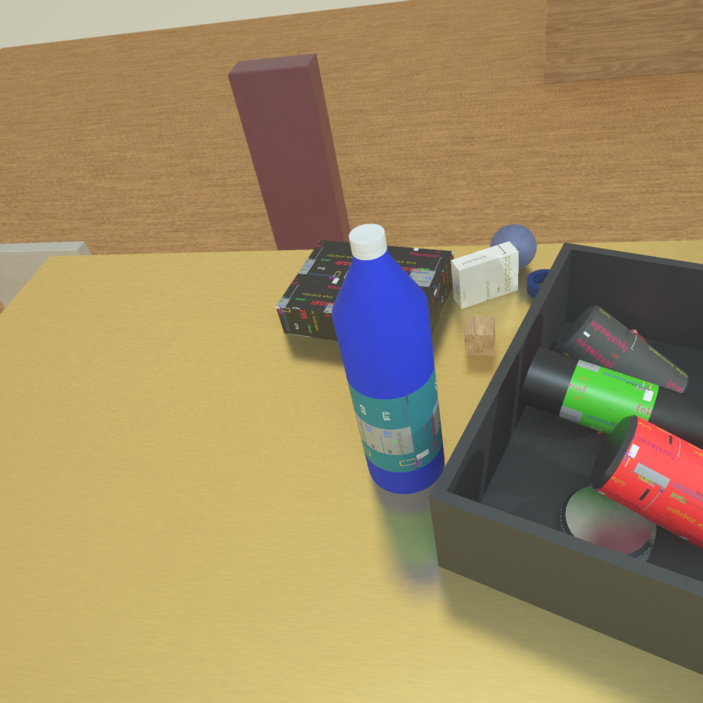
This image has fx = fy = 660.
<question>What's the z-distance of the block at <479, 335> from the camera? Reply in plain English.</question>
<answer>That's 0.842 meters.</answer>
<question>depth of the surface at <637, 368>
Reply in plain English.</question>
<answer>Around 0.668 meters.</answer>
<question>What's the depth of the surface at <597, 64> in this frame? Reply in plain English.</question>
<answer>Its depth is about 3.291 meters.</answer>
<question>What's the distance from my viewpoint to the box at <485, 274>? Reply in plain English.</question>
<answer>Estimated at 0.910 meters.</answer>
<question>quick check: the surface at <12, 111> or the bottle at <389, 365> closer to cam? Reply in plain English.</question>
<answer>The bottle at <389, 365> is nearer.</answer>
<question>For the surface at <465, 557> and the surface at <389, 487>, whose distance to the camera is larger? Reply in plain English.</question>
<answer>The surface at <389, 487>, by depth.</answer>
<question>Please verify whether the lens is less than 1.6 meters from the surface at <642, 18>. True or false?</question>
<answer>False</answer>
